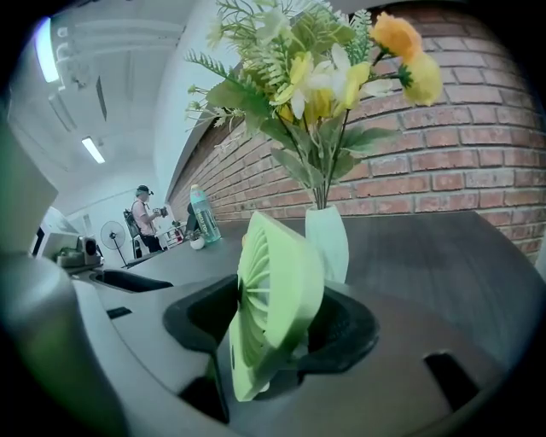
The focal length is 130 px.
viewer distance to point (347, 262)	15 centimetres
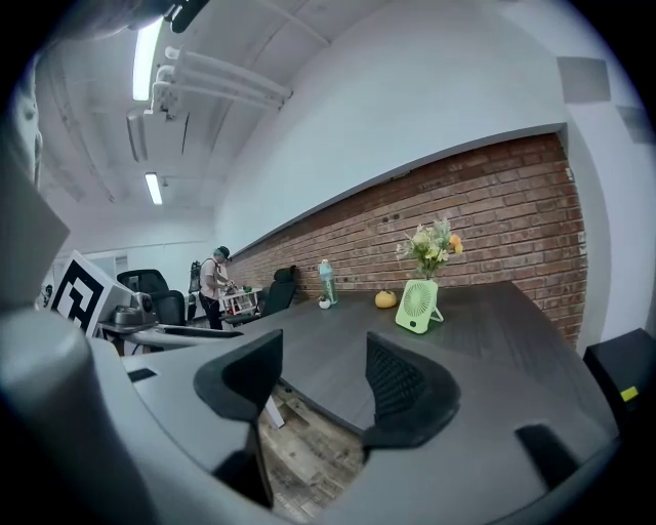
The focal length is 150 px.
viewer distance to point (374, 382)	8 centimetres
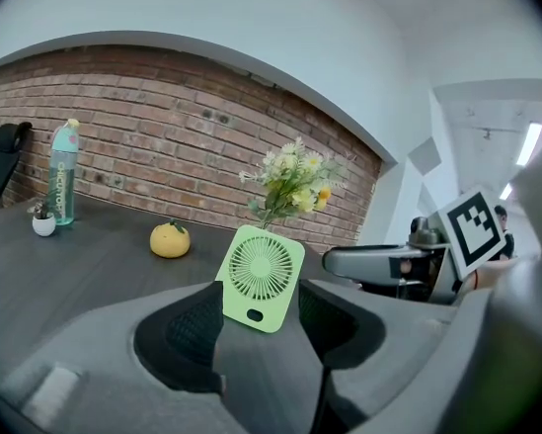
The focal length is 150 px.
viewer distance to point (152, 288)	21 centimetres
